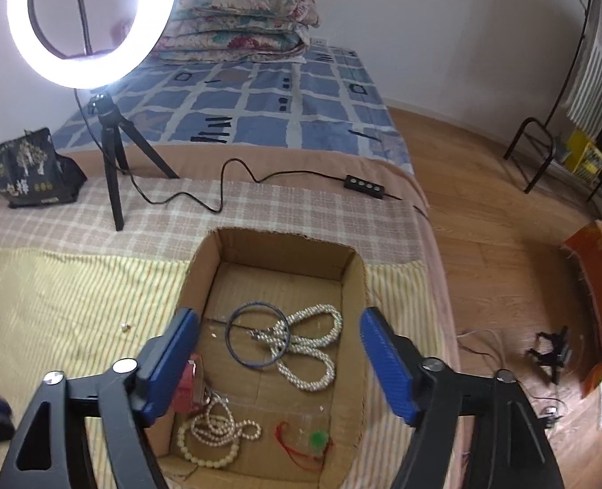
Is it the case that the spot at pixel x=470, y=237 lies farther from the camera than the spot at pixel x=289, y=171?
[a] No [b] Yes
b

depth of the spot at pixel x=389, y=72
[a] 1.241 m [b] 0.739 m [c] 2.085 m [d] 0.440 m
a

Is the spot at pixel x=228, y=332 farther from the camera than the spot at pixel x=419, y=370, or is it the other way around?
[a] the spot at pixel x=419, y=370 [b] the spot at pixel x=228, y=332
b

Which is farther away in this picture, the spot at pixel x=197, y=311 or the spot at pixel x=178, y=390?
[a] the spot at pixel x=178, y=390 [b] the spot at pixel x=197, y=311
b

